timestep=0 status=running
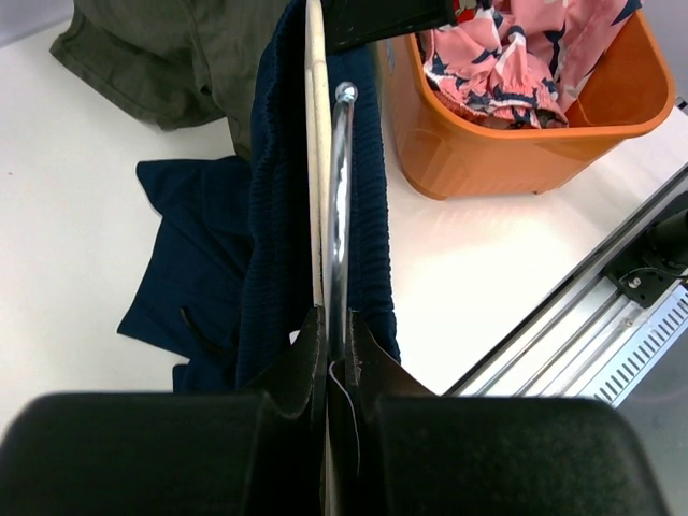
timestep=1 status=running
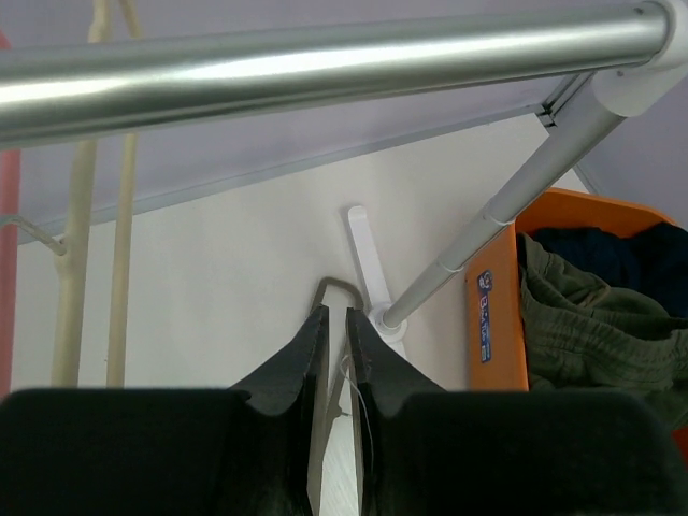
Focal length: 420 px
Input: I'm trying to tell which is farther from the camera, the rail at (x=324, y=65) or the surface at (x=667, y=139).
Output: surface at (x=667, y=139)
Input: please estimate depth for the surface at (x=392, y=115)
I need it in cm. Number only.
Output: 68.3
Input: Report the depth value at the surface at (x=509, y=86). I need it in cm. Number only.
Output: 75.4
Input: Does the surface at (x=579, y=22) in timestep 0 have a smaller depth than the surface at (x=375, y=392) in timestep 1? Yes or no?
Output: No
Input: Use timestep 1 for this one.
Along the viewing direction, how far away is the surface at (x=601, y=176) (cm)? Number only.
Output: 83.4
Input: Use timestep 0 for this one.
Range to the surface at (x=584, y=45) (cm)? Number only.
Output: 51.7
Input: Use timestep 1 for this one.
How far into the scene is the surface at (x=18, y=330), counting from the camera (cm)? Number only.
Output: 50.1
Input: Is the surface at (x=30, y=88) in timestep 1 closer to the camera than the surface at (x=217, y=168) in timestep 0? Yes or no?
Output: Yes
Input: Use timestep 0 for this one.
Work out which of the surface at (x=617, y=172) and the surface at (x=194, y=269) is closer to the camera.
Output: surface at (x=194, y=269)
